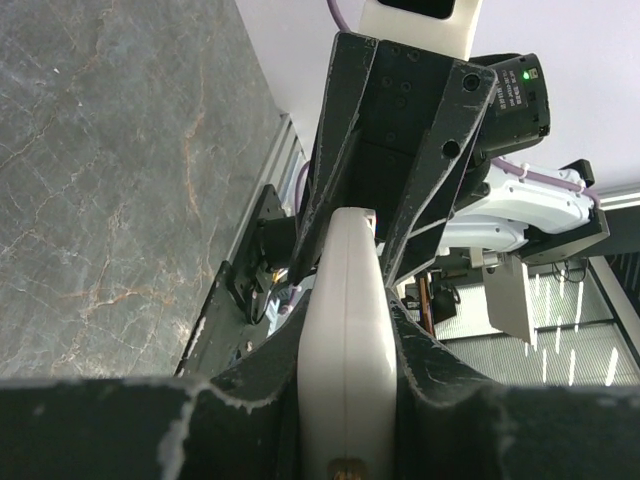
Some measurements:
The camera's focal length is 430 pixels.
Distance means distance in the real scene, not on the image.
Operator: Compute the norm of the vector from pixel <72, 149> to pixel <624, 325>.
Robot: 477.1 cm
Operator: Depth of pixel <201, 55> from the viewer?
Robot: 49.4 cm
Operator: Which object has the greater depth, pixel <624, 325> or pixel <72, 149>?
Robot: pixel <624, 325>
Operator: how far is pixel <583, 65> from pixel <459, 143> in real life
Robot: 61.7 cm
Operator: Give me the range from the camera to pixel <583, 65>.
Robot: 64.4 cm
